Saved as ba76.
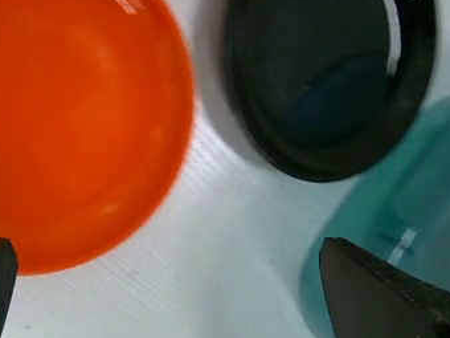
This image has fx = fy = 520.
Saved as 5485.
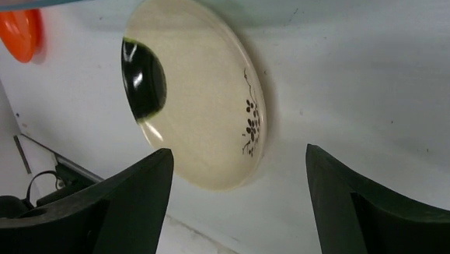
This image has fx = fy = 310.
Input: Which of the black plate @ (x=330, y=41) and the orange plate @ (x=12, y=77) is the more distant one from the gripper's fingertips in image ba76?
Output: the black plate
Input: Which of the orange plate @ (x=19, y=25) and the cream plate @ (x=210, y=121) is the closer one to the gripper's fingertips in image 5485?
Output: the cream plate
